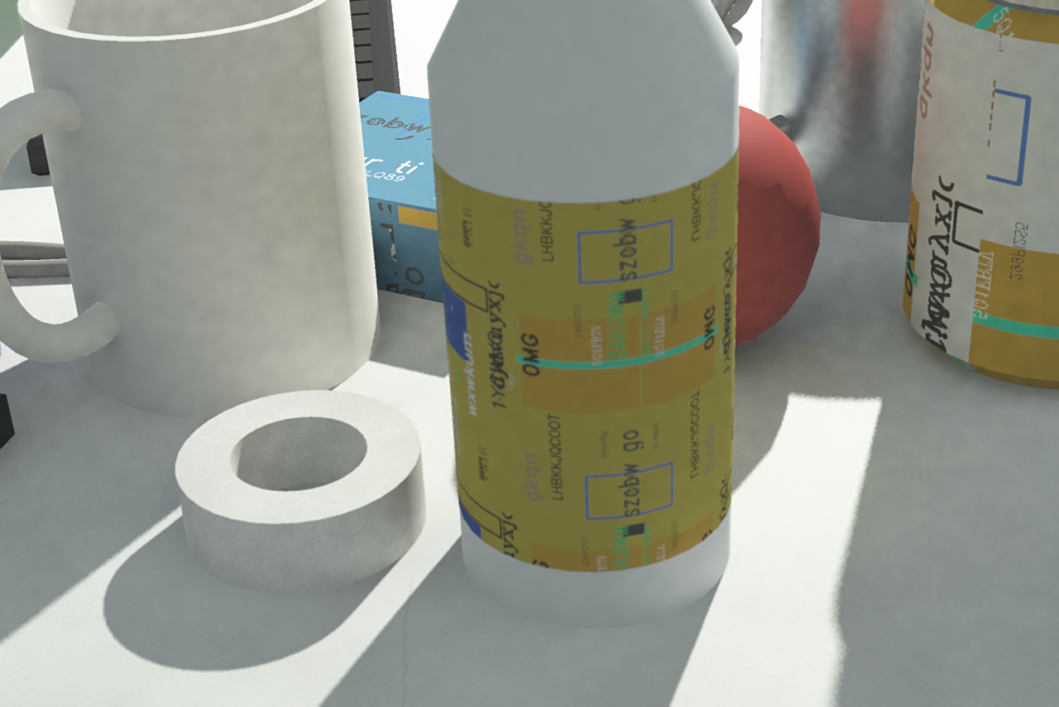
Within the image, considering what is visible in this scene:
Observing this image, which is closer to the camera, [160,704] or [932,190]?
[160,704]

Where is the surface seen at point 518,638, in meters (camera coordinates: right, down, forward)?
(-0.002, 0.061, 0.363)

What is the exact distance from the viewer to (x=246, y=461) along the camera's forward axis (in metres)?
0.406

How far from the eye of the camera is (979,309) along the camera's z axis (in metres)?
0.436

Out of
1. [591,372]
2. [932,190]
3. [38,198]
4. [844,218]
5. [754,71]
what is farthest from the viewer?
[754,71]

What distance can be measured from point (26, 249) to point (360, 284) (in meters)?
0.135

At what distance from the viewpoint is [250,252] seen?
0.428 m

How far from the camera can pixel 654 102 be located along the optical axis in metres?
0.310

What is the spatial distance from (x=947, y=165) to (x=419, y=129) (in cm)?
17.9

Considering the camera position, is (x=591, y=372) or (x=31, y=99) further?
(x=31, y=99)

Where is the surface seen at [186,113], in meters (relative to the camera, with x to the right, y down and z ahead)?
(-0.082, -0.057, 0.407)

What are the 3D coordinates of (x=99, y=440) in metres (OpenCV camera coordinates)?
(-0.111, 0.022, 0.441)

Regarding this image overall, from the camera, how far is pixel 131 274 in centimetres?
43.1

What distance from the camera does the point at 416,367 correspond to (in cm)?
46.6

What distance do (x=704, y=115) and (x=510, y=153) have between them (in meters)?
0.037

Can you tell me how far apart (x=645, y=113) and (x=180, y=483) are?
0.478 feet

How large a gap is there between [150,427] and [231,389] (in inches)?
0.92

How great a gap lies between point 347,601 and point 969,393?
17.3cm

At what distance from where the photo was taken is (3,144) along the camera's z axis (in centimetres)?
39.8

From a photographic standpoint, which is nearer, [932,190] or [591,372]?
[591,372]

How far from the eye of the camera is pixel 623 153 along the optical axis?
0.312 metres

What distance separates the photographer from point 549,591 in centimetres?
36.3

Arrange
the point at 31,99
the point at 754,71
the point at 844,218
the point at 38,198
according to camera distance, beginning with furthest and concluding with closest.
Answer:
the point at 754,71, the point at 38,198, the point at 844,218, the point at 31,99
